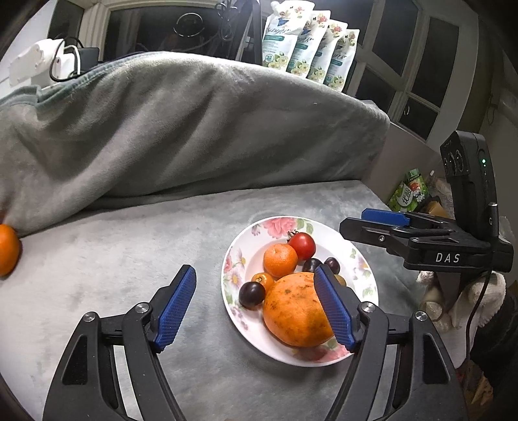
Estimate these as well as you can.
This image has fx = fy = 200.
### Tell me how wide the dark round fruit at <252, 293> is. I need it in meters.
0.022 m wide.

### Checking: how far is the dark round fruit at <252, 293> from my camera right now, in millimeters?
It's 160 mm away.

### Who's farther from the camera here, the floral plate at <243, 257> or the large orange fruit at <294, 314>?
The floral plate is more distant.

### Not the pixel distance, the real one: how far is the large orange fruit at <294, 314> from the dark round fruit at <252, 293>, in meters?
0.043 m or so.

